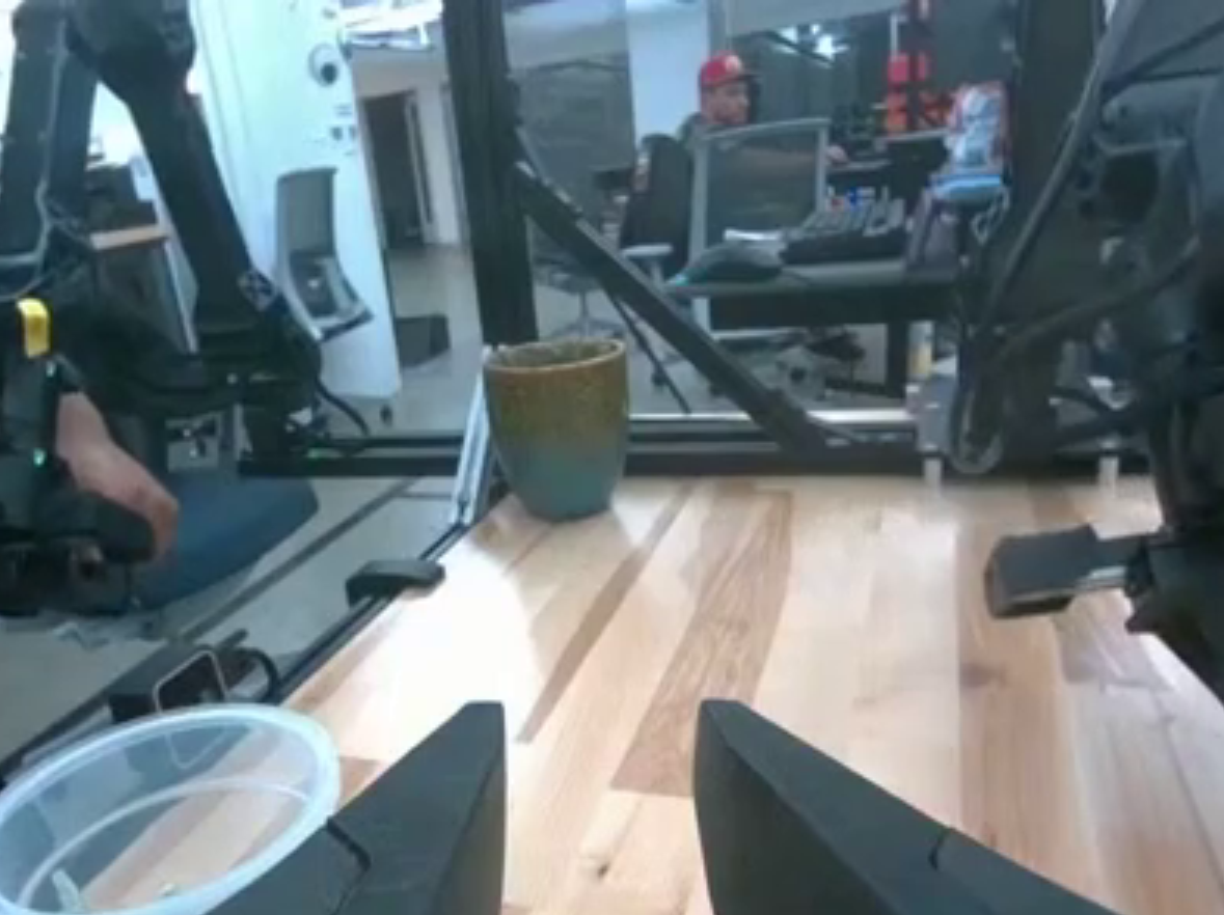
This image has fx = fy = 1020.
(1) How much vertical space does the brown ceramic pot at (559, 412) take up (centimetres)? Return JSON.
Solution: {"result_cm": 11.1}
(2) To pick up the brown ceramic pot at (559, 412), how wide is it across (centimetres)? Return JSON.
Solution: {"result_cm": 9.2}
